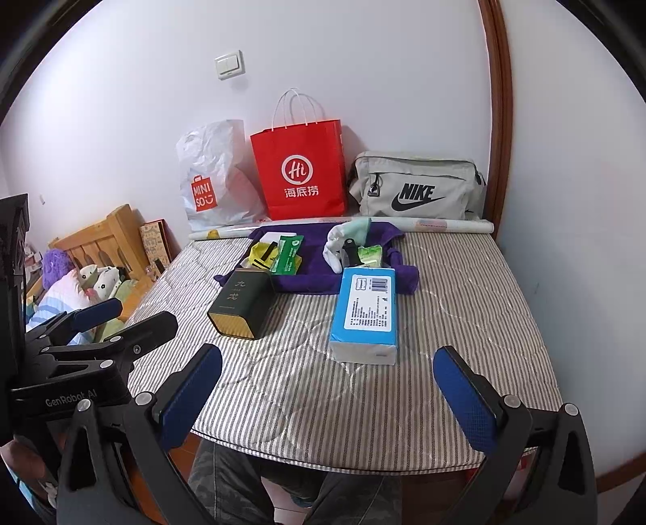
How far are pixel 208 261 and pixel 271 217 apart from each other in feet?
0.77

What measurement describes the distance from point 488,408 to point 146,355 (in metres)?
0.54

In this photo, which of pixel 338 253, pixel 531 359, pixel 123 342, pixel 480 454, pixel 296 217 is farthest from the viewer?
pixel 296 217

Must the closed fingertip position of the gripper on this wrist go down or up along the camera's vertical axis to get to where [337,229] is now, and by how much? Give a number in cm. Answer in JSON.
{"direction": "up", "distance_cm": 13.6}

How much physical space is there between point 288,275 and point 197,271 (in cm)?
29.3

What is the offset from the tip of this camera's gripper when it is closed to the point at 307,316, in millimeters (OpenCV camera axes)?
(-38, 37, 308)

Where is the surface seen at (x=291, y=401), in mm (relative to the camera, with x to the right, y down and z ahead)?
(-51, 177, 315)

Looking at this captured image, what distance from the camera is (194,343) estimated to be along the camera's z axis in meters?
0.41

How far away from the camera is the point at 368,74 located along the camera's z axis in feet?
1.71

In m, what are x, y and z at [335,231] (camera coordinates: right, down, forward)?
(0.016, -0.092, 0.520)

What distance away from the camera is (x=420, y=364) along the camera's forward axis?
0.33m

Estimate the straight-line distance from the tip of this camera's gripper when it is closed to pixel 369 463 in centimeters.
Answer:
22.7

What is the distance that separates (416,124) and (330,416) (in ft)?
2.45

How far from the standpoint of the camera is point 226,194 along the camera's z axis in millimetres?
618

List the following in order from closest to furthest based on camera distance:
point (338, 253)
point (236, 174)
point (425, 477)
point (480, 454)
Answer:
point (480, 454) < point (425, 477) < point (338, 253) < point (236, 174)

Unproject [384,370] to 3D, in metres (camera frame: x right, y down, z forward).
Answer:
(0.083, 0.139, 0.336)

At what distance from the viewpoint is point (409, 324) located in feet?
1.29

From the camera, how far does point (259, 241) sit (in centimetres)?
58.2

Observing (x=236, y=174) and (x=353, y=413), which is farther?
(x=236, y=174)

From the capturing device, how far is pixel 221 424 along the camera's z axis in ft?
0.94

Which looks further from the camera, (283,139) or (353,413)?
(283,139)

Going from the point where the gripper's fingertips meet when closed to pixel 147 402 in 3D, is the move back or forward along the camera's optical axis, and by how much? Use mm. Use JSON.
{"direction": "back", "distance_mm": 72}

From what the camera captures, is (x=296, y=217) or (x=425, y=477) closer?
(x=425, y=477)

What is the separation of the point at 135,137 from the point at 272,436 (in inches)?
43.30

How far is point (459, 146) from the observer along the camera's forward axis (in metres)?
0.62

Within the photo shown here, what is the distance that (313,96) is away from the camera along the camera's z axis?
1.899ft

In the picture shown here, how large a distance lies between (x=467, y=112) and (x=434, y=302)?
23.33 inches
